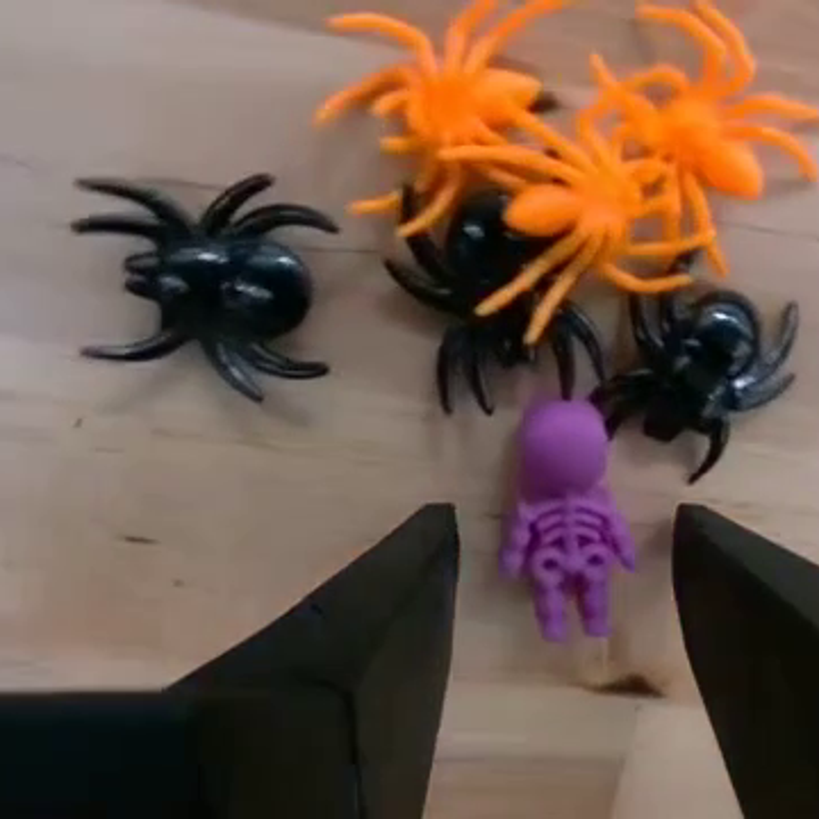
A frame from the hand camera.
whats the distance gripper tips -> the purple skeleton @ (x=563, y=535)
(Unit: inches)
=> About 0.4 in straight-line.
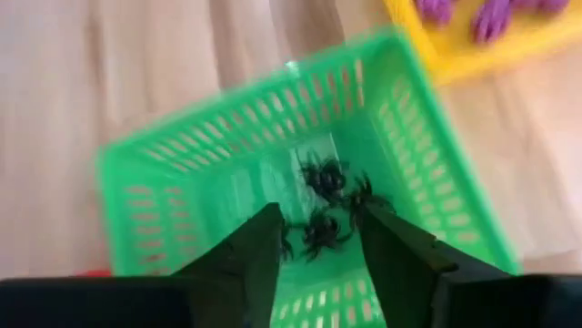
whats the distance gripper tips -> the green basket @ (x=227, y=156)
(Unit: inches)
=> About 3.4 in straight-line.
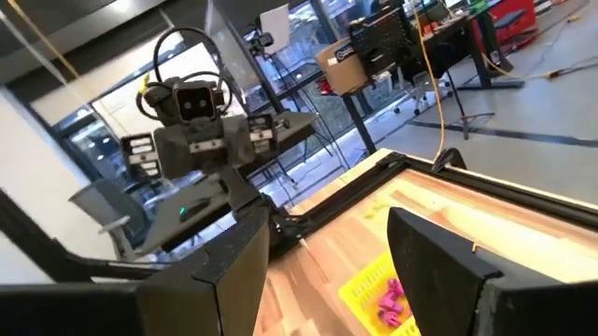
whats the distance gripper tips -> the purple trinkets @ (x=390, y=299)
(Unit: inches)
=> About 14.4 in straight-line.
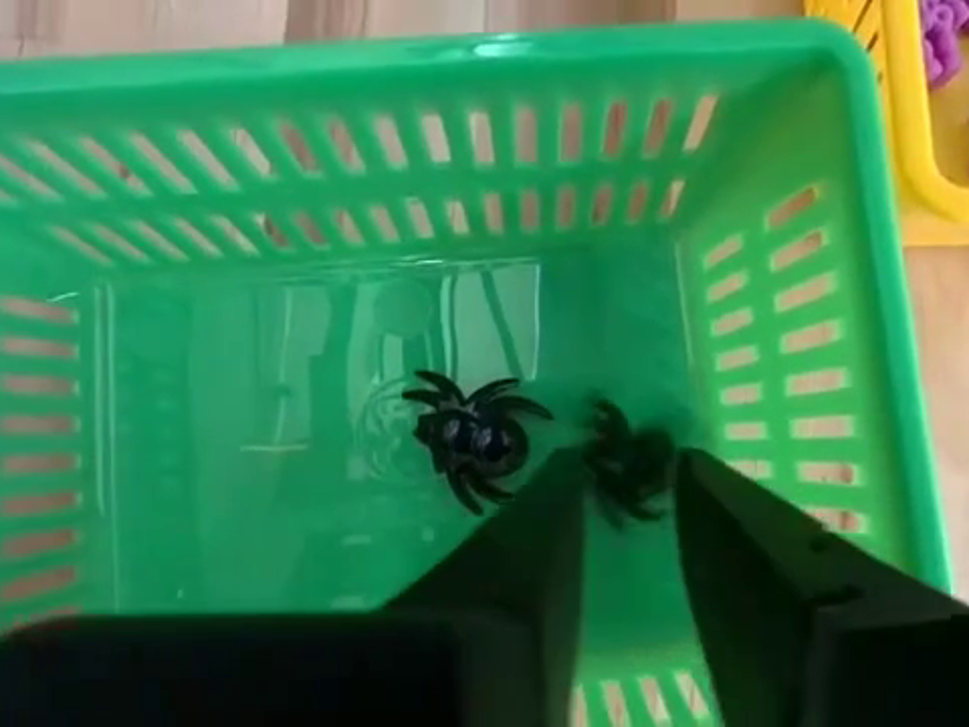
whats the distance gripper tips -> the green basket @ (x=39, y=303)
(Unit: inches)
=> About 4.6 in straight-line.
